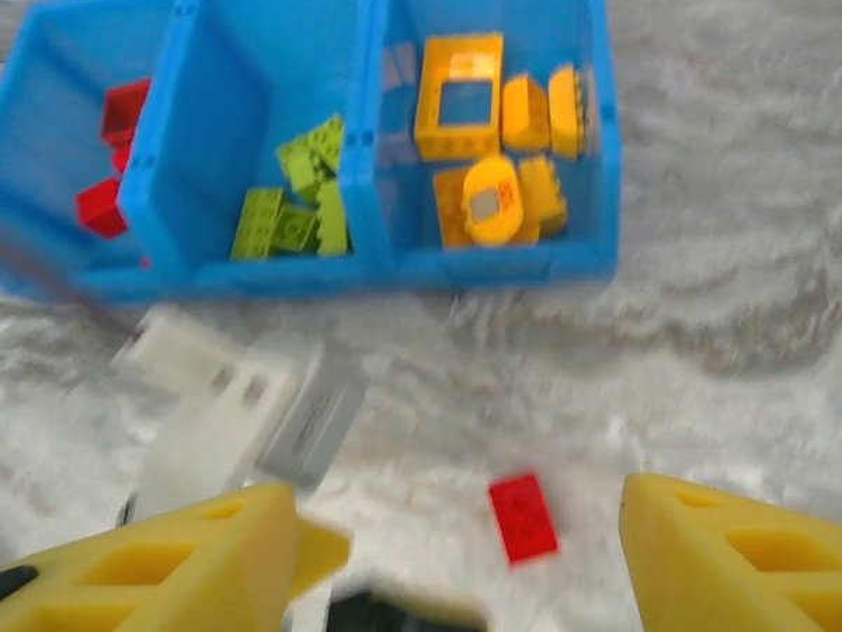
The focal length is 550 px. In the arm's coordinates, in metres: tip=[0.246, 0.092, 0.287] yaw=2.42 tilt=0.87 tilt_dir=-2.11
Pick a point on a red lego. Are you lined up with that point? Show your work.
Red lego: at (519, 504)
Going straight down, the gripper lands at: (544, 521)
Error right in the picture ≈ -0.014 m
Error up in the picture ≈ 0.010 m
Picture right, in the arm's axes = (cos(yaw), sin(yaw)) = (cos(2.42), sin(2.42)) = (-0.751, 0.661)
Picture up, in the arm's axes = (-sin(yaw), cos(yaw)) = (-0.661, -0.751)
Move = error right * picture right + error up * picture up = -0.014 * (-0.751, 0.661) + 0.010 * (-0.661, -0.751) = (0.004, -0.017) m
New position = tip + move = (0.246, 0.092) + (0.004, -0.017) = (0.250, 0.075) m
Length of the move = sqrt(0.004^2 + (-0.017)^2) = 0.017 m
Lined up (within 0.02 m)? 0.017 < 0.02, so yes
